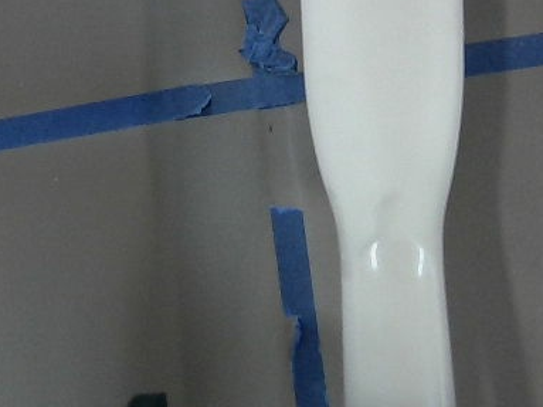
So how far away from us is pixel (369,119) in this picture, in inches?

6 inches

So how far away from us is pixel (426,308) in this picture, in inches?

6 inches

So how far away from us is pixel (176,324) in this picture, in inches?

8 inches

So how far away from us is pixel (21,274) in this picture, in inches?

9 inches

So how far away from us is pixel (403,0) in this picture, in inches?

6 inches

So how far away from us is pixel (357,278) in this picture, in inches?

6 inches

